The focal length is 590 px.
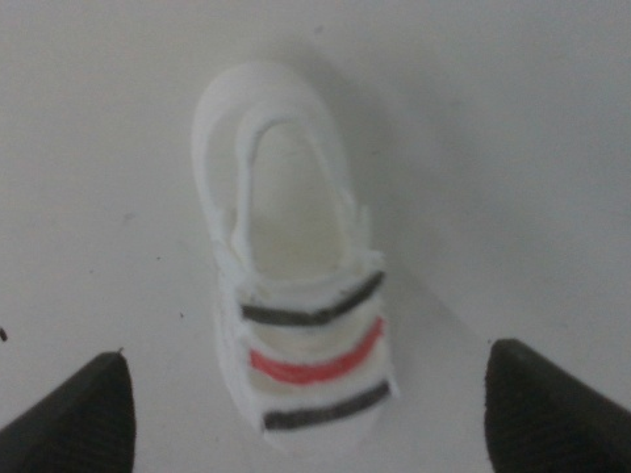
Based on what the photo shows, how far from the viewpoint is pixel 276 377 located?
0.612ft

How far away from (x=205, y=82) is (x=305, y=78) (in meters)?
0.032

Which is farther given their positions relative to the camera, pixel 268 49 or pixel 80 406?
pixel 268 49

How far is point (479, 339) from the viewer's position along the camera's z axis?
0.228 m

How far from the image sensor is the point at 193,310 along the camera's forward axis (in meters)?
0.201

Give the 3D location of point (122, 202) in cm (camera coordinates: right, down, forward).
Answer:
(-6.2, -1.1, 19.0)

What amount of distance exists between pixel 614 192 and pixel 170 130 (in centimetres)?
16.4

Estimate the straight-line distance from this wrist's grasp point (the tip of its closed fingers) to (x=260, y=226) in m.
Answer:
0.084

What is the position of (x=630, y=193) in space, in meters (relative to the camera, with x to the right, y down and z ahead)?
(0.119, -0.016, 0.229)

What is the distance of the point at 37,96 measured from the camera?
0.179 m

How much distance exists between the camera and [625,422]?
0.281 ft

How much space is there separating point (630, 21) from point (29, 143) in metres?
0.208

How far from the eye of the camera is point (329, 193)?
0.197 meters

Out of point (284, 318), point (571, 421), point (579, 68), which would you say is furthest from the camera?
point (579, 68)

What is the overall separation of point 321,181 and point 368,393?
0.254 ft

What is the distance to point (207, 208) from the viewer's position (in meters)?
0.191

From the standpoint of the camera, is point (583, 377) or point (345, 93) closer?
point (345, 93)

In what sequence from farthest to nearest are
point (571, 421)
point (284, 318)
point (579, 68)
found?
point (579, 68) → point (284, 318) → point (571, 421)

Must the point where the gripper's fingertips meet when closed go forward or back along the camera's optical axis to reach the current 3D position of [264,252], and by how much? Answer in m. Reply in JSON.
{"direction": "forward", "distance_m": 0.077}

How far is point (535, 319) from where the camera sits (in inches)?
9.12

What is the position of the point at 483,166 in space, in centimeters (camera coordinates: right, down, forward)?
(6.0, -2.5, 21.5)

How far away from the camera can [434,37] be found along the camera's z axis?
0.664 ft

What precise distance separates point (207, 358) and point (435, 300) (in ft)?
0.281

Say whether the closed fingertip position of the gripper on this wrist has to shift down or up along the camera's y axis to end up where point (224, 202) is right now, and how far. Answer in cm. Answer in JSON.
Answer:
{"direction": "up", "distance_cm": 4.0}

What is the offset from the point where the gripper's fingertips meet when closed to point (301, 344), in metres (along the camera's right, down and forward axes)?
(-0.005, 0.005, 0.066)

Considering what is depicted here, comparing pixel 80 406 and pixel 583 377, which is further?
pixel 583 377

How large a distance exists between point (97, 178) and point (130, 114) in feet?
0.074
